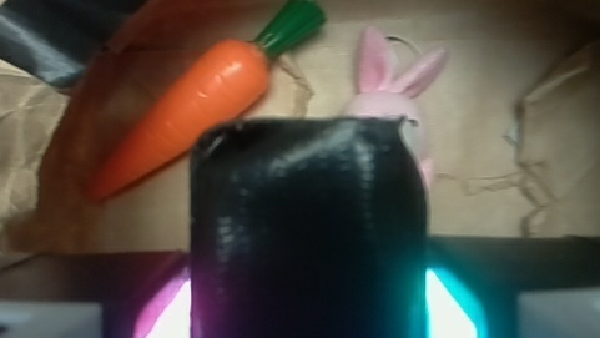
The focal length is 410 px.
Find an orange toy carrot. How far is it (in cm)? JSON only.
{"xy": [192, 112], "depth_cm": 17.0}
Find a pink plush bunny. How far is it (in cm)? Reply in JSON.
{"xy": [393, 90], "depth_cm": 17.5}
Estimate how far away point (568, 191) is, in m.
0.18
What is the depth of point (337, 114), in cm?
18.8
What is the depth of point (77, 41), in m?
0.10
